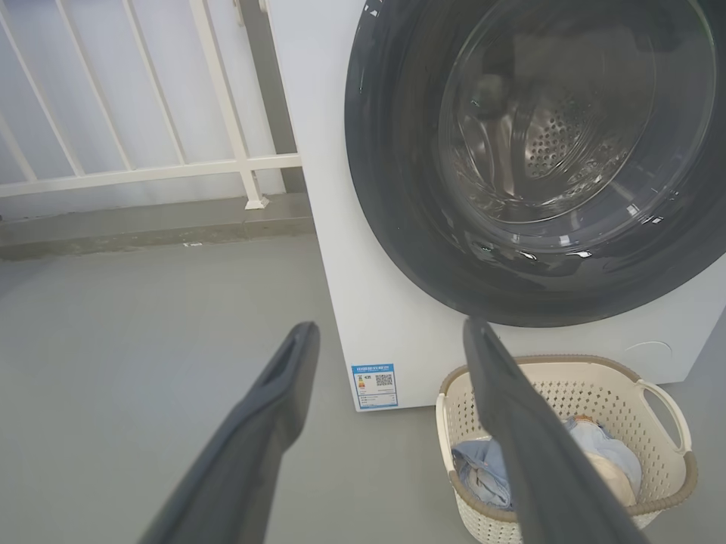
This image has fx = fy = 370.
- I want the one farther from the camera, the soft blue clothes at (482, 472) or pixel (17, 477).
A: the soft blue clothes at (482, 472) B: pixel (17, 477)
- B
- Measure the straight-line distance from pixel (572, 132) to the soft blue clothes at (482, 472).
A: 7.9 inches B: 11.8 inches C: 17.6 inches D: 26.3 inches
- C
- If I'm looking through this camera, how far away is pixel (572, 132)?
A: 16.7 inches B: 10.0 inches C: 28.0 inches
- A
